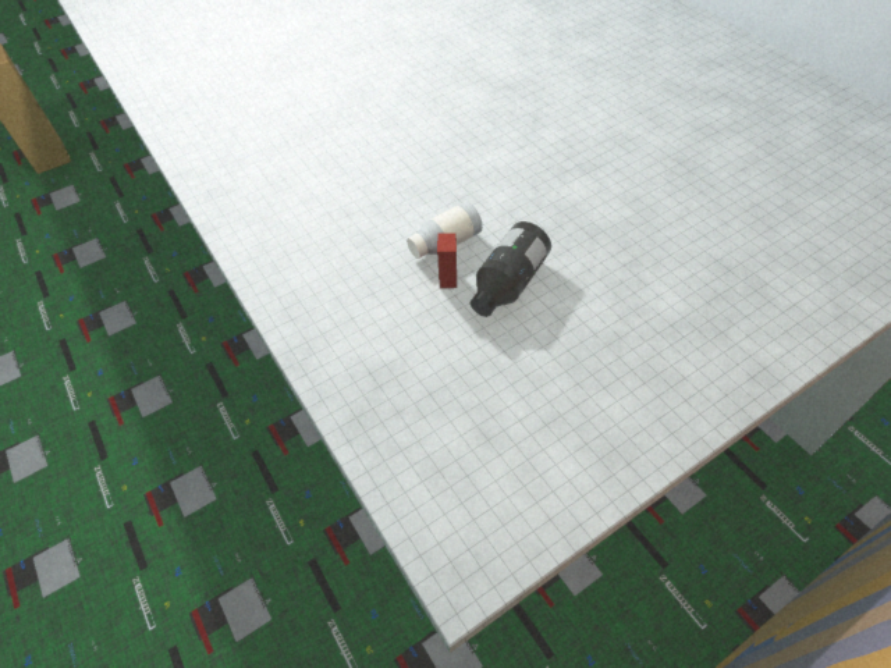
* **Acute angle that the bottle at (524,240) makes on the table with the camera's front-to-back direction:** 34 degrees
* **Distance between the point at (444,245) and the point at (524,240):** 99 millimeters
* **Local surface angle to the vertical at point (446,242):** 90 degrees
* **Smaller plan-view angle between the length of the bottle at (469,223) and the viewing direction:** 57 degrees
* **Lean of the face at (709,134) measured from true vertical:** 90 degrees
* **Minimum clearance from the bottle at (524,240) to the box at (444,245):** 24 millimeters
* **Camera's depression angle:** 54 degrees
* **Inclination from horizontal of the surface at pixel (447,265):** 90 degrees
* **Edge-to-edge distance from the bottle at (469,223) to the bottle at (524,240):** 39 millimeters
